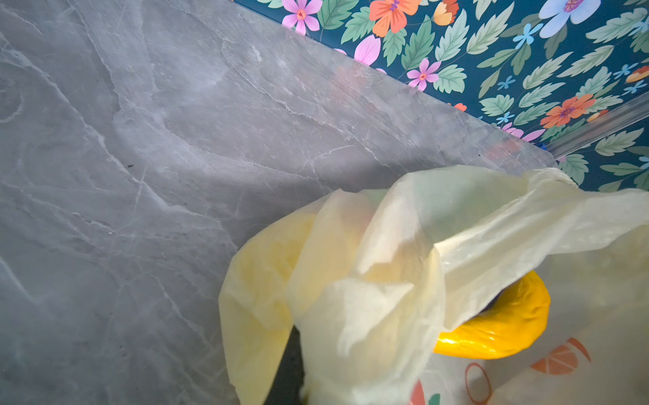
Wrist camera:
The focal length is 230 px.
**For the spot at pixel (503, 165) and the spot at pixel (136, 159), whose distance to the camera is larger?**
spot at pixel (503, 165)

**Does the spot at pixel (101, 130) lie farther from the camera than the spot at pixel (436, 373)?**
No

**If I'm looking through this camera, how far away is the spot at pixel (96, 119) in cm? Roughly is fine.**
17

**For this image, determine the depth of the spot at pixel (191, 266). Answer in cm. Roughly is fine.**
16

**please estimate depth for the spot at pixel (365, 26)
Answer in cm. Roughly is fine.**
35

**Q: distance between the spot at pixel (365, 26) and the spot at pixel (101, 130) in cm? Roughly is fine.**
37

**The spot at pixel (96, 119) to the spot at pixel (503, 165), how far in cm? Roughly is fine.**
58

